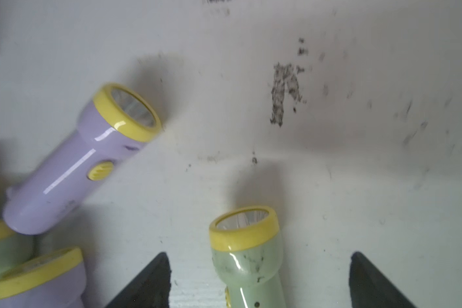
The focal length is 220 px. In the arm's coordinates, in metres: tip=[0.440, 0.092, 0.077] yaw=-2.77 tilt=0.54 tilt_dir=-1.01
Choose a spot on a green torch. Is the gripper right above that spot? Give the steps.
Green torch: at (251, 273)
Going straight down, the gripper lands at: (268, 231)
Offset right in the picture ≈ -0.011 m
Offset up in the picture ≈ -0.023 m
Picture right, in the arm's axes = (cos(yaw), sin(yaw)) = (cos(-2.77), sin(-2.77)) = (-0.932, -0.363)
Picture up, in the arm's axes = (-sin(yaw), cos(yaw)) = (0.363, -0.932)
Move = offset right × picture right + offset up × picture up = -0.011 × (-0.932, -0.363) + (-0.023) × (0.363, -0.932) = (0.002, 0.025) m
Goal = tip + move = (0.440, 0.092) + (0.002, 0.025) = (0.442, 0.117) m
Distance to move = √(0.002² + 0.025²) = 0.025 m
Lined up (within 0.02 m)? 0.025 ≥ 0.02, so no
